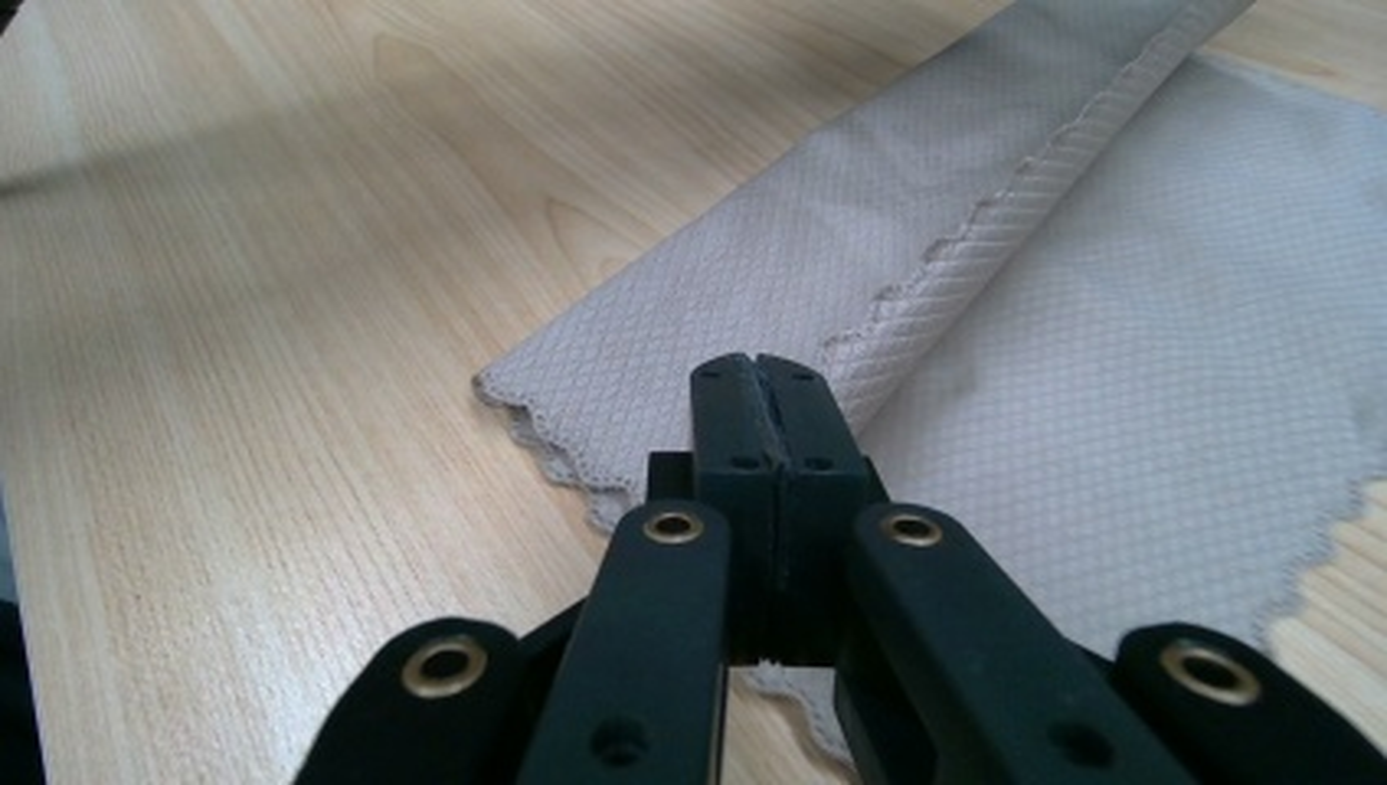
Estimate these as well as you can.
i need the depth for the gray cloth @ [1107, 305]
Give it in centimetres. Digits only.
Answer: 16.8
